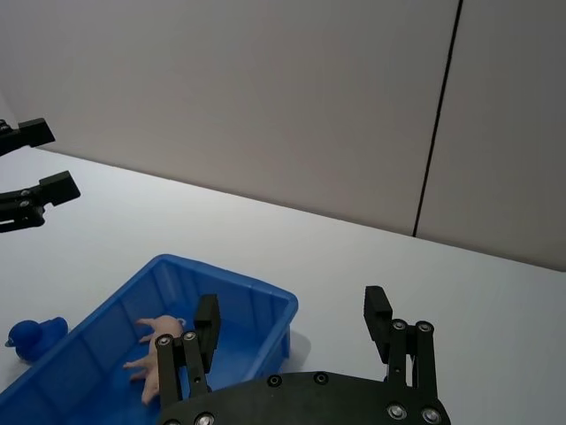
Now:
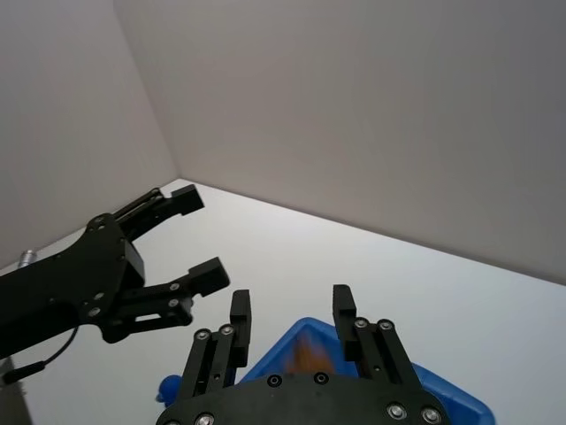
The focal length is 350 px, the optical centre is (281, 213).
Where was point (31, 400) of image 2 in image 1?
out of view
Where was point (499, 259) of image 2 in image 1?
[324, 210]
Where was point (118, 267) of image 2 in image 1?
out of view
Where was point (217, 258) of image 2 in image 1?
[67, 172]
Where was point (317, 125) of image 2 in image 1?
[177, 93]
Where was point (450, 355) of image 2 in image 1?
[282, 279]
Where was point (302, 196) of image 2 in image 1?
[165, 162]
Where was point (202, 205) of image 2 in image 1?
[53, 139]
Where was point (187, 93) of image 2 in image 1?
[33, 49]
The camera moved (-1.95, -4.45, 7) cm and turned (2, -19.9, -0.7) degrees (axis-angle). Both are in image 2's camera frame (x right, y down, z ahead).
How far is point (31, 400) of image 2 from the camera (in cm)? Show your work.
Match in image 1: out of view, so can't triangulate
Estimated depth ≈ 44.5 cm
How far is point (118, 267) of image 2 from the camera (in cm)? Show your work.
Match in image 1: out of view, so can't triangulate
Estimated depth ≈ 19.9 cm
